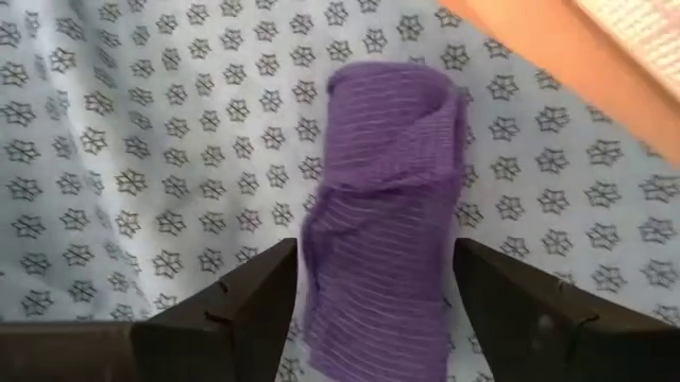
Measure the purple-blue ribbed roll at pixel 384,212 to point 268,294, straight line.
4.7 cm
Which of point 566,354 and the purple-blue ribbed roll at pixel 384,212 is at the greater distance from the camera?
the purple-blue ribbed roll at pixel 384,212
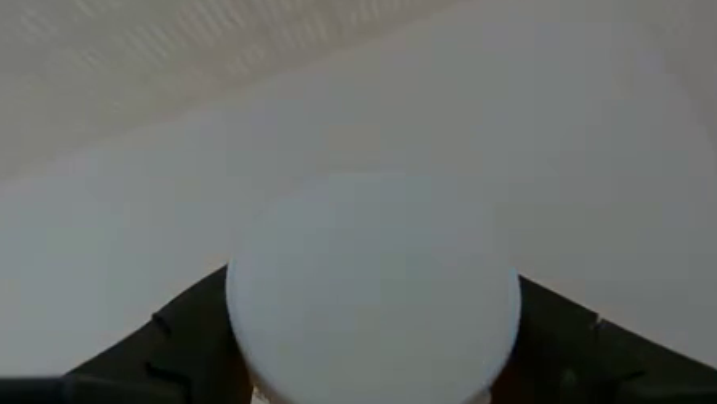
Measure point 398,186 to the white cap at pixel 270,374, straight line.
3.5 cm
Which of point 624,71 and point 398,186 is at the greater distance from the camera?
point 624,71
